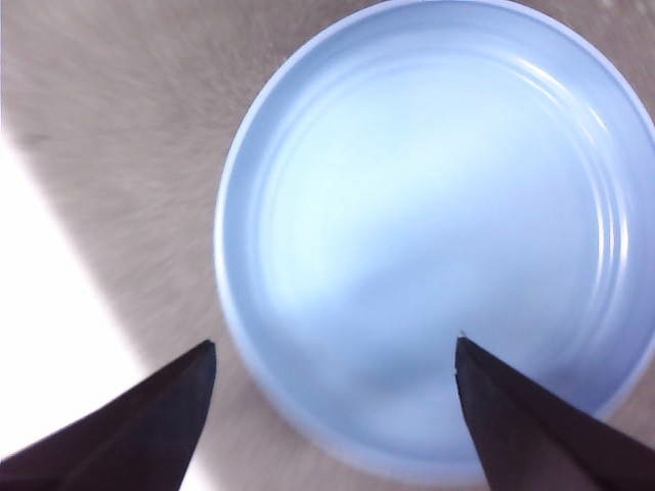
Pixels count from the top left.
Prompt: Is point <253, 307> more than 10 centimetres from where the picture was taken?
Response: yep

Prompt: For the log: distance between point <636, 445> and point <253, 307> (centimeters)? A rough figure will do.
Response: I'd say 14 centimetres.

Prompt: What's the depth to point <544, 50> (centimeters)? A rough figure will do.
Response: I'd say 20 centimetres.

